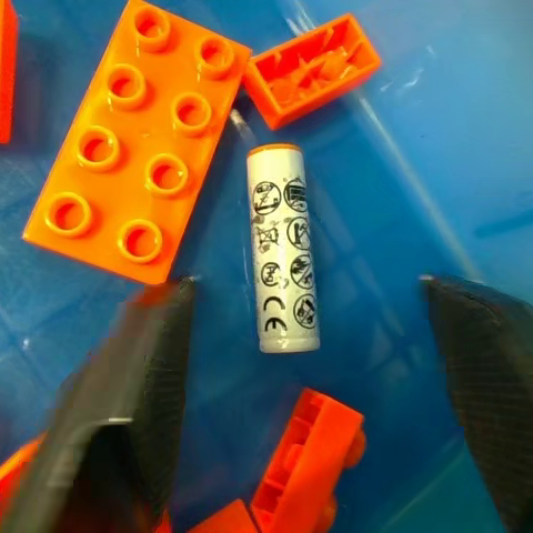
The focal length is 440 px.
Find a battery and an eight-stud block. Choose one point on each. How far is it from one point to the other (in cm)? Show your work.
Battery: pixel (282, 249), depth ≈ 10.3 cm
Eight-stud block: pixel (137, 138), depth ≈ 9.3 cm
Offset across the image ≈ 3.9 cm
Depth offset = 10.3 - 9.3 = 1.0 cm
Distance = √(offset across the image² + depth offset²) = √(3.9² + 1.0²) = 4.0 cm
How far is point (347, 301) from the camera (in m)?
0.115
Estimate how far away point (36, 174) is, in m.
0.100
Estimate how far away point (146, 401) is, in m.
0.063
